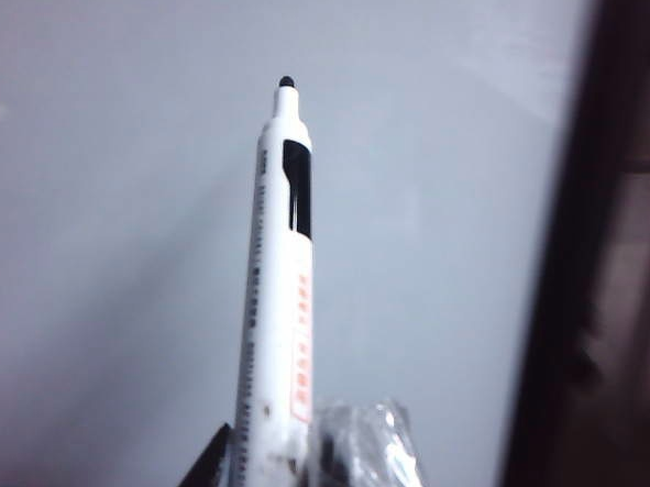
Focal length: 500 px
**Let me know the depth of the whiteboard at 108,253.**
37.6cm.

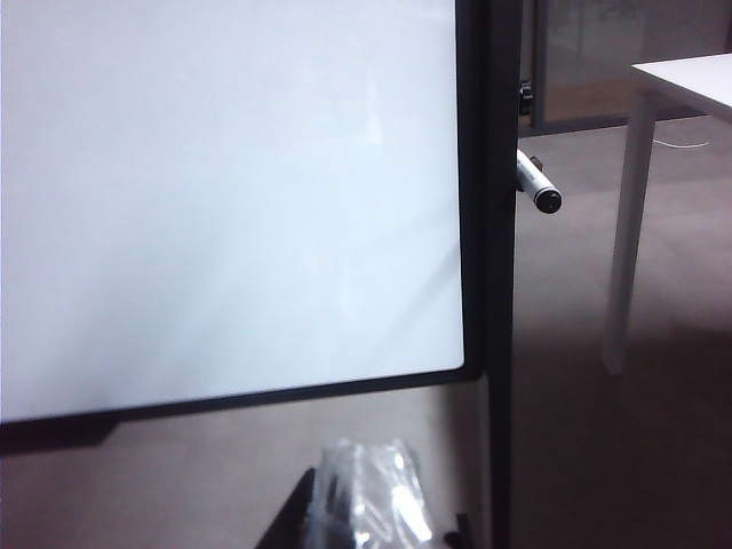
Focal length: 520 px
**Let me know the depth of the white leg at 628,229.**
121.0cm.

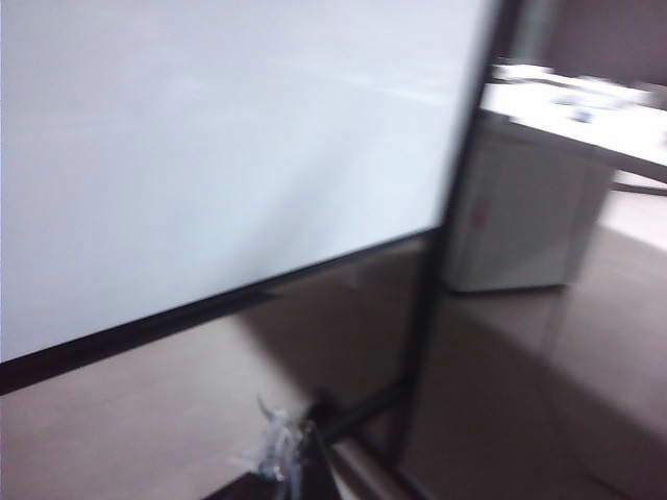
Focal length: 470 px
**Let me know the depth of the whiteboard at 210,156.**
45.2cm.

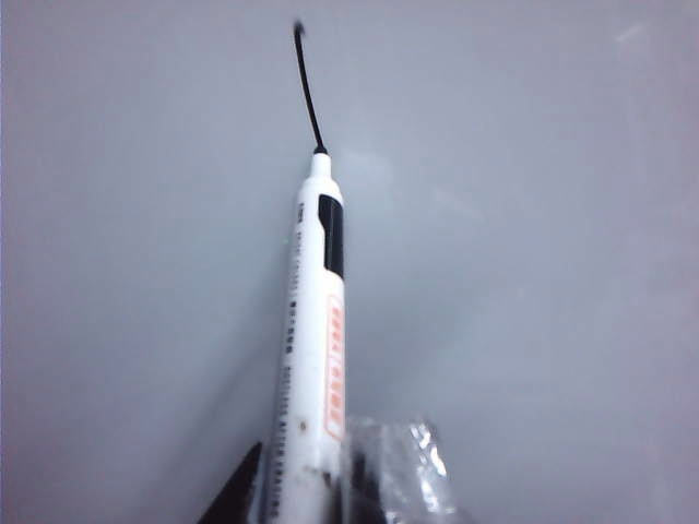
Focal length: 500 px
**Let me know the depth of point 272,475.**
8.6cm.

